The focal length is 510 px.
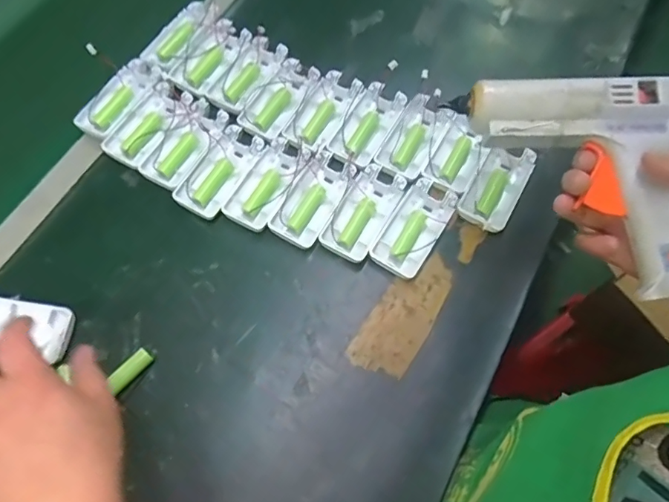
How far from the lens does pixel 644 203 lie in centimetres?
34.9

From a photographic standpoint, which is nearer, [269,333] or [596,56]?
[269,333]

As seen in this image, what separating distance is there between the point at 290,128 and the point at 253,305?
0.592 ft

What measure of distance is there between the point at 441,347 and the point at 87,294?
305 millimetres

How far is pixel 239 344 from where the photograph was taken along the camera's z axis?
42.6 cm

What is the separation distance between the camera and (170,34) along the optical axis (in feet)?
1.841

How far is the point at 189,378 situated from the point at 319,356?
4.19 inches

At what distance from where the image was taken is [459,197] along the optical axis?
46.8cm

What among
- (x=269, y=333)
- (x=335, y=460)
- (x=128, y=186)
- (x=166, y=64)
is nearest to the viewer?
(x=335, y=460)

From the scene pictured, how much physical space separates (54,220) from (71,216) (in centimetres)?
1.4

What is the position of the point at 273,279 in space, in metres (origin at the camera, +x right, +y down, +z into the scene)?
(-0.054, 0.025, 0.452)

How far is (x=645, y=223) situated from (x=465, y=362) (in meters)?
0.171

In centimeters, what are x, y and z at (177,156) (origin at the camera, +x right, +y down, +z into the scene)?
(-15.0, -9.0, 48.7)

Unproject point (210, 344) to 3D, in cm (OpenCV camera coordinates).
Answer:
(-10.3, 7.8, 42.4)

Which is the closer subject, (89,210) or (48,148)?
(89,210)

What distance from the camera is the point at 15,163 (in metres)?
0.570

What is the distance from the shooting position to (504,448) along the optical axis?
310 millimetres

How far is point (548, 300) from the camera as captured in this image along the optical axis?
113.8 cm

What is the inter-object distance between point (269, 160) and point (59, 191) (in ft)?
0.646

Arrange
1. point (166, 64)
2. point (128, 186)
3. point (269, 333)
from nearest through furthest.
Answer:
1. point (269, 333)
2. point (128, 186)
3. point (166, 64)

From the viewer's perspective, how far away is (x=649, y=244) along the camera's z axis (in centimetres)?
35.0

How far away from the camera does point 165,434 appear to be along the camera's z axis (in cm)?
39.7

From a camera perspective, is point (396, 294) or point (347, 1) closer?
point (396, 294)
